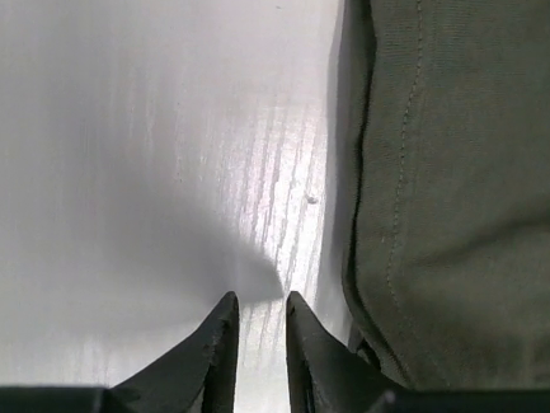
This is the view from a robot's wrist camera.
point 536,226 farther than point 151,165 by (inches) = 1.4
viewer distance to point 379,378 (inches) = 3.4
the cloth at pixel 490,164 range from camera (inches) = 6.3
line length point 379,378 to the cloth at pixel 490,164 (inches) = 3.8
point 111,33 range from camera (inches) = 5.0
